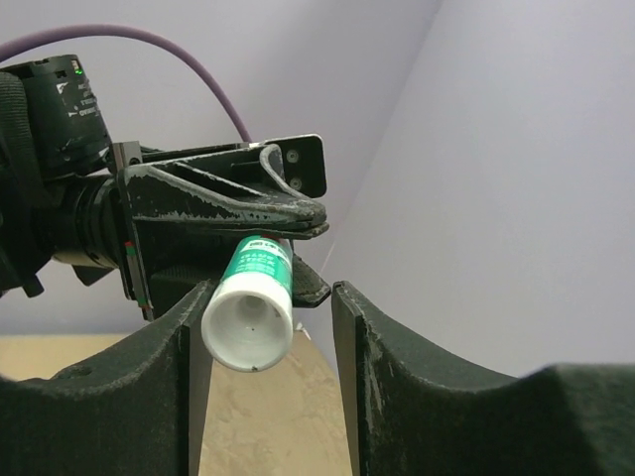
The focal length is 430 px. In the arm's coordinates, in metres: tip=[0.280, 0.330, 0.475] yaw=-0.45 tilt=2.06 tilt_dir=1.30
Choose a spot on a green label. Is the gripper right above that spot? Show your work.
Green label: at (261, 255)
Where the gripper would land: (274, 320)
Offset right in the image ~ -0.012 m
Offset up in the image ~ -0.020 m (measured parallel to the ground, though from here the point appears above the landing spot)
Image right, in the arm's axes = (cos(yaw), sin(yaw)) = (cos(-0.45), sin(-0.45)) = (0.900, -0.435)
Image up, in the arm's axes = (-sin(yaw), cos(yaw)) = (0.435, 0.900)
Move = offset right * image right + offset up * image up = -0.012 * (0.900, -0.435) + (-0.020) * (0.435, 0.900) = (-0.019, -0.013) m
Target = tip + move = (0.280, 0.330) + (-0.019, -0.013) = (0.261, 0.317) m
Length of the move = sqrt((-0.019)**2 + (-0.013)**2) = 0.023 m
Lined up (within 0.02 m)? 0.023 >= 0.02, so no
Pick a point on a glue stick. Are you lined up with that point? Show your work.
Glue stick: at (246, 317)
Where the gripper would land: (274, 320)
Offset right in the image ~ -0.012 m
Offset up in the image ~ -0.041 m
Image right, in the arm's axes = (cos(yaw), sin(yaw)) = (cos(-0.45), sin(-0.45)) = (0.900, -0.435)
Image up, in the arm's axes = (-sin(yaw), cos(yaw)) = (0.435, 0.900)
Move = offset right * image right + offset up * image up = -0.012 * (0.900, -0.435) + (-0.041) * (0.435, 0.900) = (-0.029, -0.032) m
Target = tip + move = (0.280, 0.330) + (-0.029, -0.032) = (0.251, 0.298) m
Length of the move = sqrt((-0.029)**2 + (-0.032)**2) = 0.043 m
Lined up (within 0.02 m)? 0.043 >= 0.02, so no
